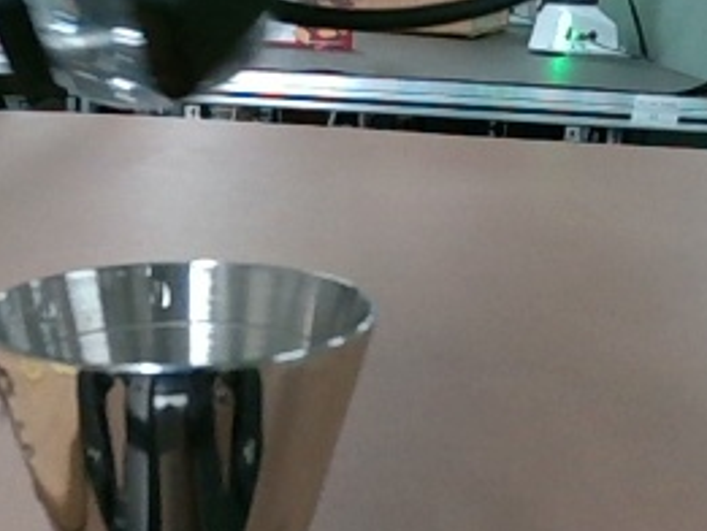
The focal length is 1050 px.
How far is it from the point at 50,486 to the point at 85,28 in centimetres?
12.5

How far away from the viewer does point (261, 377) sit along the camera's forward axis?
107 millimetres

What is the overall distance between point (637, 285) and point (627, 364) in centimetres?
15.8

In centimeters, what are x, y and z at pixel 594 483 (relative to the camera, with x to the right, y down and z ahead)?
(9.8, 9.0, 43.7)

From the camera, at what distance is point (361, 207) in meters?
0.895

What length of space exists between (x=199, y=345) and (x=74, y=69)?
9.6 centimetres

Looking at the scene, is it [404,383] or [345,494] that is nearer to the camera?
[345,494]

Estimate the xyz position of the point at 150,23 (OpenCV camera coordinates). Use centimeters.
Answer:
(-4.0, -4.7, 20.4)

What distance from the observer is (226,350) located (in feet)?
0.486

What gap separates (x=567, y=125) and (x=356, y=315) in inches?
71.41

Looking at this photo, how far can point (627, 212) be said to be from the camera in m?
0.937

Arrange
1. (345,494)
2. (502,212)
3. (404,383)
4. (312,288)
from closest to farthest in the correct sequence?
(312,288)
(345,494)
(404,383)
(502,212)

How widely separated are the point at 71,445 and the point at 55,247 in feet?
2.070

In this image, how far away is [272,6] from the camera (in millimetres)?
227

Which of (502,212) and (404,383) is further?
(502,212)

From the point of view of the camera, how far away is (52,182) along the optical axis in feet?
2.962

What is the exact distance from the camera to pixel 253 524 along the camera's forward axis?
11.5 cm

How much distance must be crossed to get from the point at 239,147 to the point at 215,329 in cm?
98.4

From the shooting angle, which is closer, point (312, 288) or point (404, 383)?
point (312, 288)

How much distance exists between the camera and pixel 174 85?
0.215m

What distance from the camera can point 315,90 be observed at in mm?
1858

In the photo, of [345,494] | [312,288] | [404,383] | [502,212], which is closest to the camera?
[312,288]

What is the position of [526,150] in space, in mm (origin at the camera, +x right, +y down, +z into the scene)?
(195, -131, 1227)
